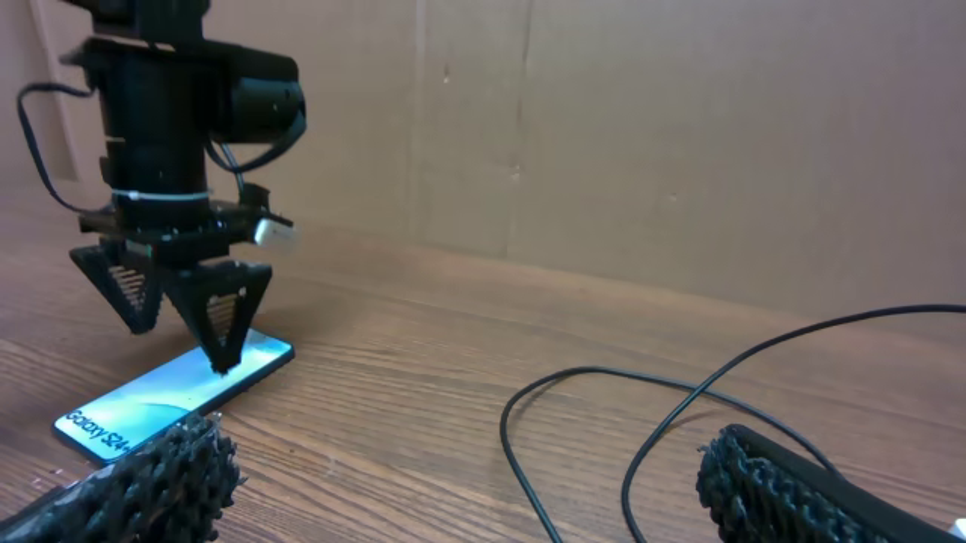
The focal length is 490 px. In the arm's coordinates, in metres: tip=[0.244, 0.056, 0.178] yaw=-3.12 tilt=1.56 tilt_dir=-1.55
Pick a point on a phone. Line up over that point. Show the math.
Phone: pixel (112, 424)
Spot straight below the gripper: below the image
Gap right in the image ≈ -0.245 m
Gap up in the image ≈ 0.188 m
Image right, in the arm's axes = (cos(yaw), sin(yaw)) = (cos(-3.12), sin(-3.12)) = (-1.000, -0.022)
Image up, in the arm's axes = (-sin(yaw), cos(yaw)) = (0.022, -1.000)
Move = gap right × image right + gap up × image up = -0.245 × (-1.000, -0.022) + 0.188 × (0.022, -1.000) = (0.249, -0.183) m
Goal = tip + move = (0.244, 0.056) + (0.249, -0.183) = (0.493, -0.127) m
Distance to move = √(0.249² + (-0.183)²) = 0.309 m
Lined up to begin with (within 0.02 m)? 0.309 ≥ 0.02, so no
